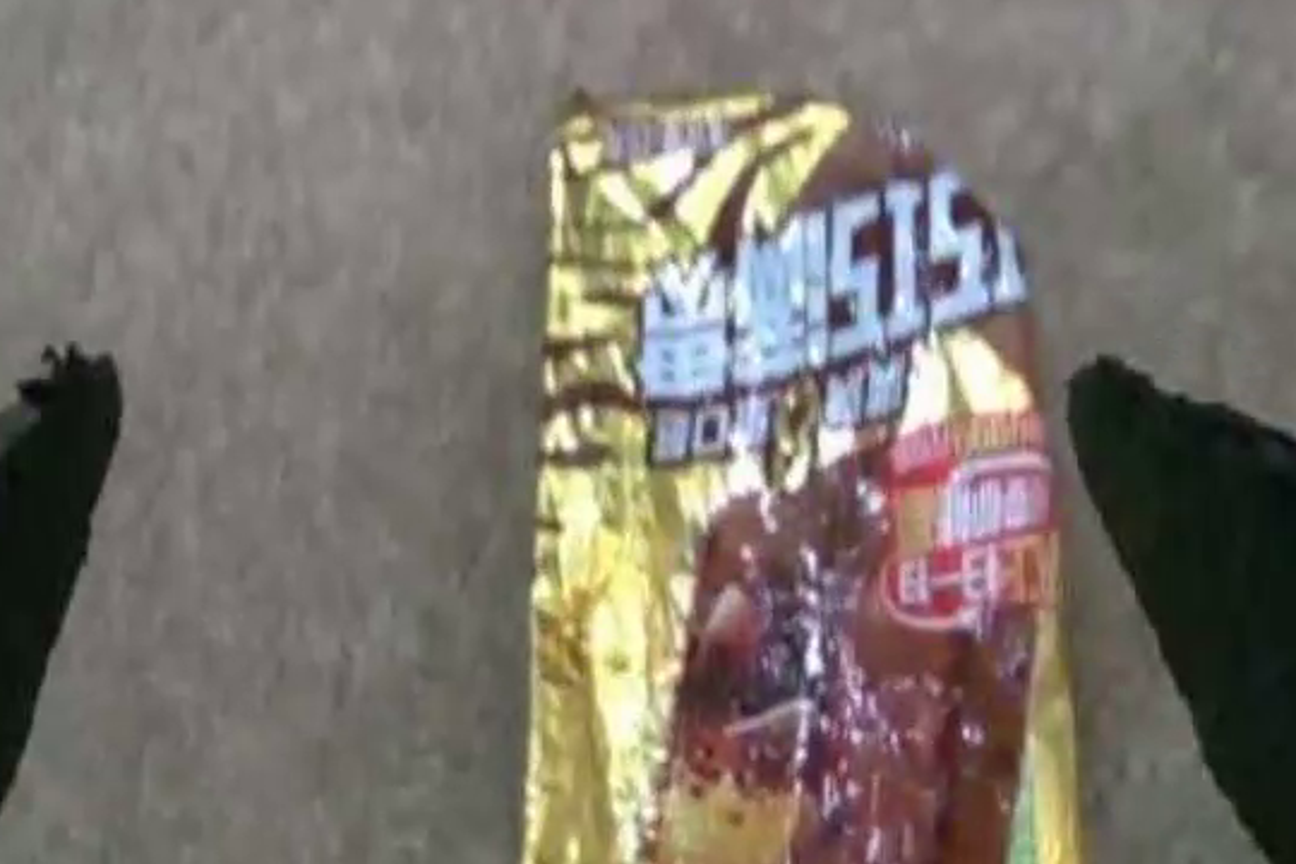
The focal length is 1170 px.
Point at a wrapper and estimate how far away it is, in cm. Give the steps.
Position in the image: (814, 685)
Opposite edges: (531, 625), (1062, 625)
Span in pixels = 1062 − 531 = 531 px
True span ≈ 7.1 cm
Distance from the camera = focal length × true span / span in pixels = 1170 × 7.1 / 531 = 15.6 cm
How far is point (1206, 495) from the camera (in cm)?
10.2
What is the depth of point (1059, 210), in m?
0.182
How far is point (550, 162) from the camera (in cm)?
20.4
